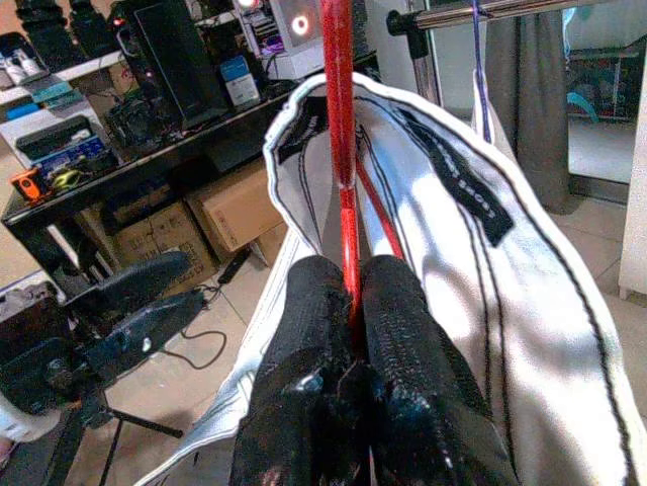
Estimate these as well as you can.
Camera-wise, the black label located at (466,182) or point (145,23), which is closer?
=> the black label located at (466,182)
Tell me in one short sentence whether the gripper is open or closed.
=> The gripper is closed, with its two black fingers close together around something red.
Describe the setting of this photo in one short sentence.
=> It is a cluttered indoor room with a tiled floor and a dark table full of equipment.
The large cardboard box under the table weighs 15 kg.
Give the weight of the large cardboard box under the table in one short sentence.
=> The large cardboard box under the table weighs 15 kg.
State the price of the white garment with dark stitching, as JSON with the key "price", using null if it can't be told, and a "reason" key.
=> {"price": null, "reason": "The photo doesn't show what the garment cost."}
